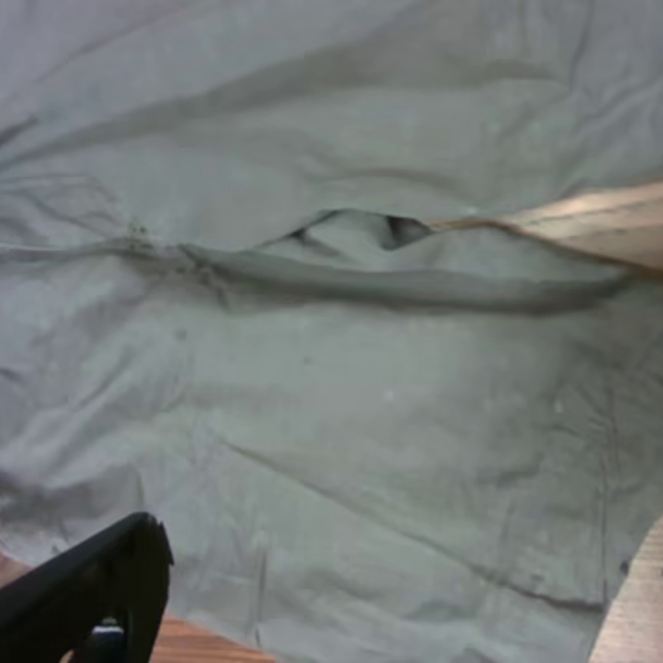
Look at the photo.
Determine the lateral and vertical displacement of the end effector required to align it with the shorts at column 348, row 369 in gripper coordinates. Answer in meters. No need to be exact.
Move the gripper 0.04 meters left and 0.08 meters down.
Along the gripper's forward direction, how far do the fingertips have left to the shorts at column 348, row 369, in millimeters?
The shorts at column 348, row 369 is 202 millimeters ahead.
